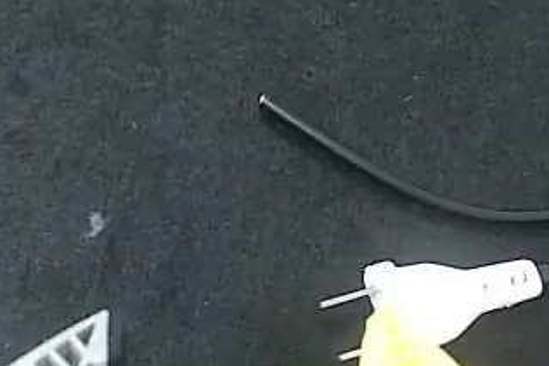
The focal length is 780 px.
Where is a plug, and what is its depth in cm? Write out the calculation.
Pixel: (437, 292)
Endpoints: (453, 267), (454, 339)
Apparent size = sqrt((454 - 453)^2 + (339 - 267)^2) = 72 px
Physical size ≈ 1.6 cm
Distance from the camera = focal length * physical size / apparent size = 780 * 1.6 / 72 = 17.3 cm
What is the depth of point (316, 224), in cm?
19.4
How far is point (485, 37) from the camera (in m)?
0.209
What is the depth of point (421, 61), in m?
0.206
